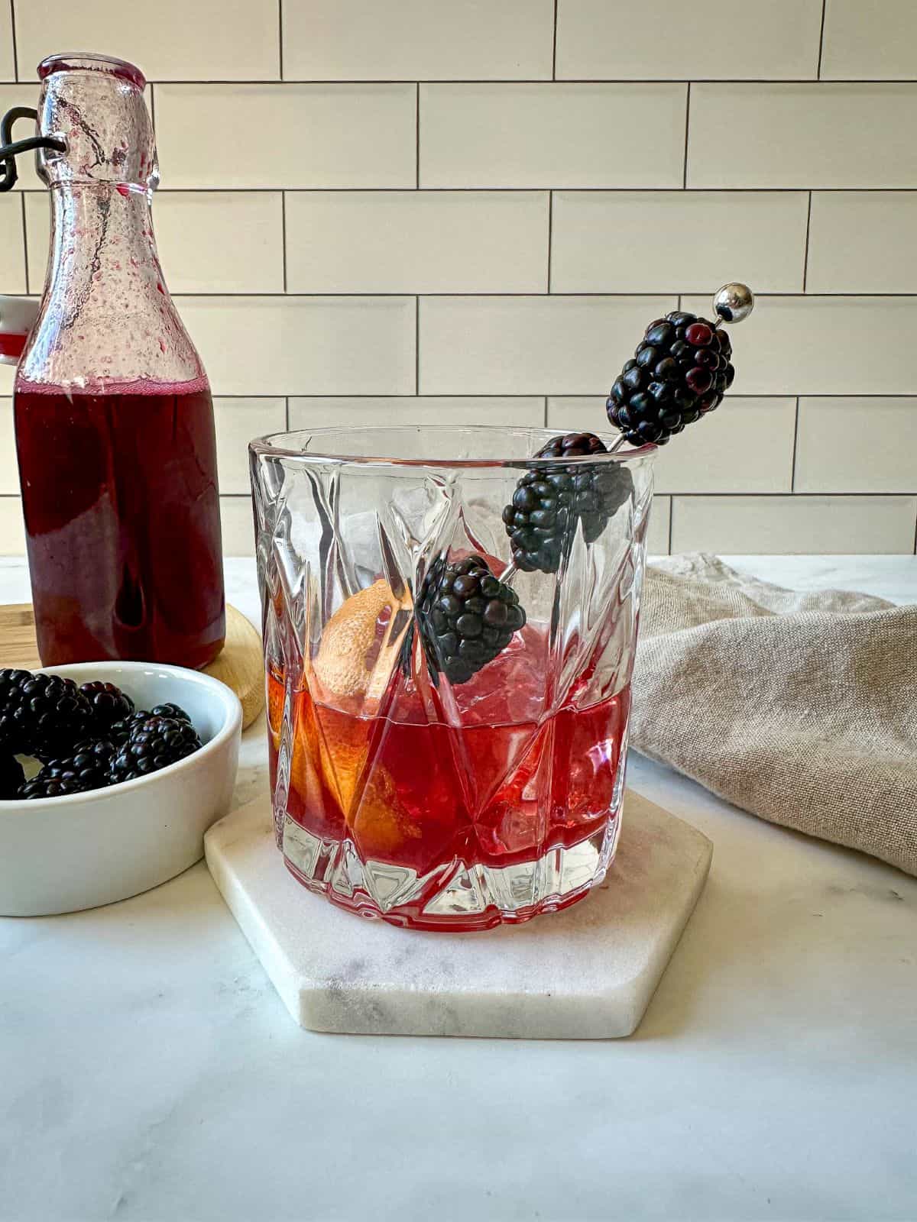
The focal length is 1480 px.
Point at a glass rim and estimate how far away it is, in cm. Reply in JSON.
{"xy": [391, 461], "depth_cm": 28.1}
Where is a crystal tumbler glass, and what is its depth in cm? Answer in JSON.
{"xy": [437, 678], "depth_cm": 29.7}
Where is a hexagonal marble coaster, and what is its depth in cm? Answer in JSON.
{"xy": [468, 969], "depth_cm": 29.7}
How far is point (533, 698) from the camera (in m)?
0.305
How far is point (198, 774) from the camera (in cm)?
33.9
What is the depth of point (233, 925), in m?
0.326
